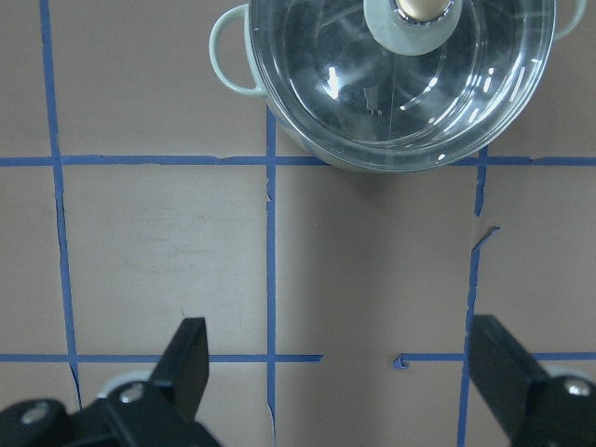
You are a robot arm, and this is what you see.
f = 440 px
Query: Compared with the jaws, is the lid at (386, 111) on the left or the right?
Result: Right
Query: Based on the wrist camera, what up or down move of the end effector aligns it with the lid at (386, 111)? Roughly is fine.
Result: Up by 90 millimetres
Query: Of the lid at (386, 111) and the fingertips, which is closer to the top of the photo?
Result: The lid at (386, 111)
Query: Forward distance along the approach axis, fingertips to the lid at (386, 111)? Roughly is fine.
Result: 306 millimetres
